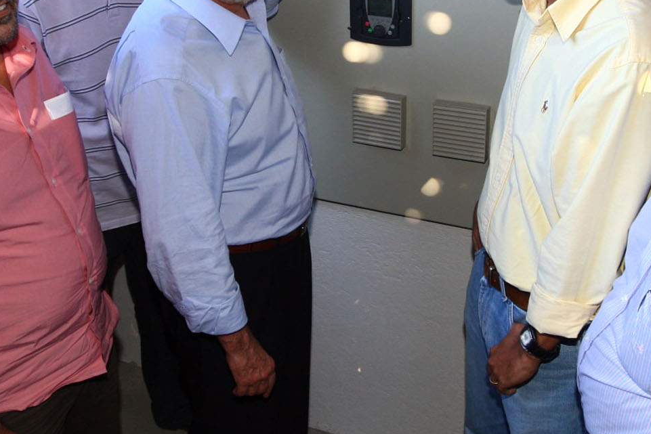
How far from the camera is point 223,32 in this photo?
1818 mm

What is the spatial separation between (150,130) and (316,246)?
3.38 feet

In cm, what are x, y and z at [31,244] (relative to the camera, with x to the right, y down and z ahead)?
(-59, 5, 170)

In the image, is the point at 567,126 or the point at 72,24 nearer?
the point at 567,126

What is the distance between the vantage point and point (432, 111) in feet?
7.39

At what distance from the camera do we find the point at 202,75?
1.76m

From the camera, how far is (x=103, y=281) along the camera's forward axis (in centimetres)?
202

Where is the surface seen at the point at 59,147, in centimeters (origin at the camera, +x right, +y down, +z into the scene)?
(-56, -15, 177)

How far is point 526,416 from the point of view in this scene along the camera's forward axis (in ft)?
5.93

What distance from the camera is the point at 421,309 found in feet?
8.39

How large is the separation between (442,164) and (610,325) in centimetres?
94

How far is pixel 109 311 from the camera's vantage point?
203 centimetres

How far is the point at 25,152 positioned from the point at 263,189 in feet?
1.75

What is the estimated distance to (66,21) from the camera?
2.37 meters

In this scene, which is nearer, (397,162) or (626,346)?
(626,346)

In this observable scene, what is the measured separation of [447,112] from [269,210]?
1.89ft

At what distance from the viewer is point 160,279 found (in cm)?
187

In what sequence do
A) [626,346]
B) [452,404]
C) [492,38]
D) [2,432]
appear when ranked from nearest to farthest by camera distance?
[626,346]
[2,432]
[492,38]
[452,404]

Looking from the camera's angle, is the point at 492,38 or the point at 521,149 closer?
the point at 521,149

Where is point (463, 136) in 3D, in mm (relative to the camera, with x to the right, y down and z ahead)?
(361, -213, 2224)

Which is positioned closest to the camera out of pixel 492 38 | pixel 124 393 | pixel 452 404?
pixel 492 38

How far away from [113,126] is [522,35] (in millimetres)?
946

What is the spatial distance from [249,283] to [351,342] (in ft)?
2.66
